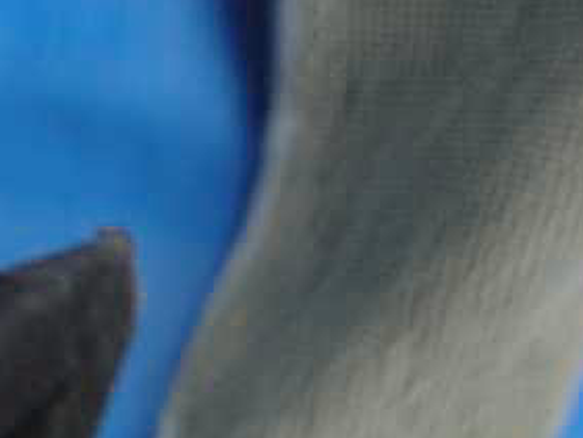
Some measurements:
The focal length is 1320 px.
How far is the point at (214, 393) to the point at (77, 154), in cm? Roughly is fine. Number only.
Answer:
5
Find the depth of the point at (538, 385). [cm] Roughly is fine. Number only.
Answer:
23
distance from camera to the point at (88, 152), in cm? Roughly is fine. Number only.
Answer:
23
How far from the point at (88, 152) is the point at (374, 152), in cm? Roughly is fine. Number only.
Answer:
5
